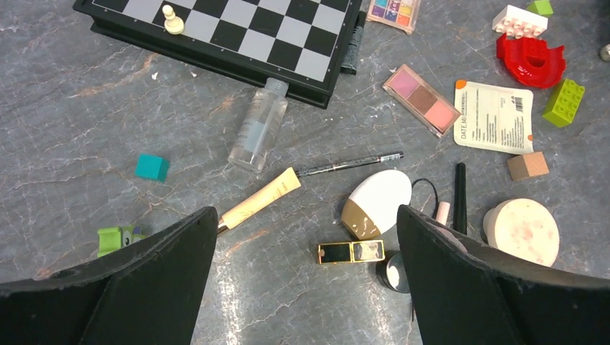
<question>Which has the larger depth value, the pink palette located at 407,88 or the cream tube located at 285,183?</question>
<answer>the pink palette</answer>
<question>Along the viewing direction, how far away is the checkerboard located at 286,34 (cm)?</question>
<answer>38.1 centimeters</answer>
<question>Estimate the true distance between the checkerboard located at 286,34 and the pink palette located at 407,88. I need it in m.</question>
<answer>0.174 meters</answer>
